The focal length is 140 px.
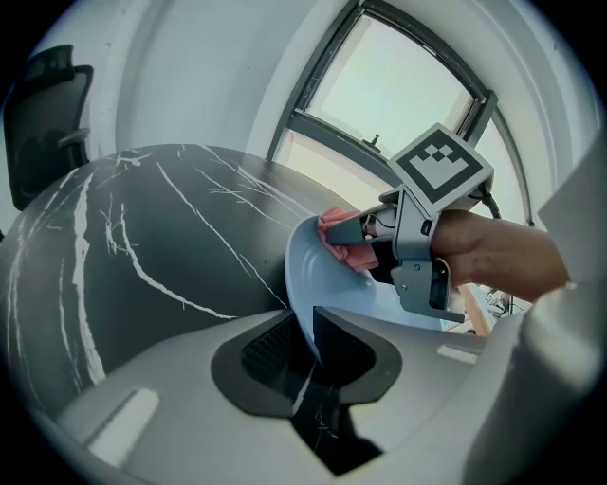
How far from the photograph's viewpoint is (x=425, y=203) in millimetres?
89

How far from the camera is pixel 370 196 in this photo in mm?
804

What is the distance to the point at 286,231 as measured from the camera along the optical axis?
0.677 ft

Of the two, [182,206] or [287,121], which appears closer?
[182,206]

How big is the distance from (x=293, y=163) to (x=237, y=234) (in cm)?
73.0

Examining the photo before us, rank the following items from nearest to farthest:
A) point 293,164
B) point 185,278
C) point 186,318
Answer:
point 186,318, point 185,278, point 293,164

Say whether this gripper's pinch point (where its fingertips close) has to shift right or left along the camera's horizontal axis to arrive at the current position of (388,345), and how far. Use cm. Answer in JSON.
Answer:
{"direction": "right", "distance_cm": 3.3}

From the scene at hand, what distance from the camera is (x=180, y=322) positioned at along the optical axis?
0.248 feet

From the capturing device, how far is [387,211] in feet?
0.411

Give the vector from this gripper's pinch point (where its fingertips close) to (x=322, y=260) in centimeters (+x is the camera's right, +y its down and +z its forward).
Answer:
(1.8, -2.6, 6.7)

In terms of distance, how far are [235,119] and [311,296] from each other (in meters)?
0.554

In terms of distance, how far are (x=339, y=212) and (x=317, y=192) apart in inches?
8.08

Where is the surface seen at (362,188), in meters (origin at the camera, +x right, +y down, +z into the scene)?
(0.356, -0.303, 0.782)

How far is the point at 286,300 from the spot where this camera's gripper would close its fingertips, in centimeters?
3.0

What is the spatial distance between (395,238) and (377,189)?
2.671ft

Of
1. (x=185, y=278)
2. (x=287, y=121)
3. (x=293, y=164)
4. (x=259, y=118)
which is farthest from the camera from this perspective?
(x=293, y=164)

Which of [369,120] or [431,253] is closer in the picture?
[431,253]

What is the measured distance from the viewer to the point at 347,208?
1.349 feet

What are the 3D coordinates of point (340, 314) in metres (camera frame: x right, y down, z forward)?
(0.028, 0.054, 0.095)

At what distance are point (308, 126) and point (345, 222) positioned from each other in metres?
0.682

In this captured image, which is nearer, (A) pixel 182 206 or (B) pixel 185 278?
(B) pixel 185 278

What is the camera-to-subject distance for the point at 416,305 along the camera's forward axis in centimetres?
10.4

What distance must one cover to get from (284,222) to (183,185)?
17.4cm

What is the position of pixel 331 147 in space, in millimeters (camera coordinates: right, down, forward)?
(146, -464, 641)

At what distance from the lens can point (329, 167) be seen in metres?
0.742

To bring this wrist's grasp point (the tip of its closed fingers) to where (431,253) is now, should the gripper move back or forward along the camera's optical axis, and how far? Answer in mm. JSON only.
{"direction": "back", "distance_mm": 22}

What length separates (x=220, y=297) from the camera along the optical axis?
0.103 m
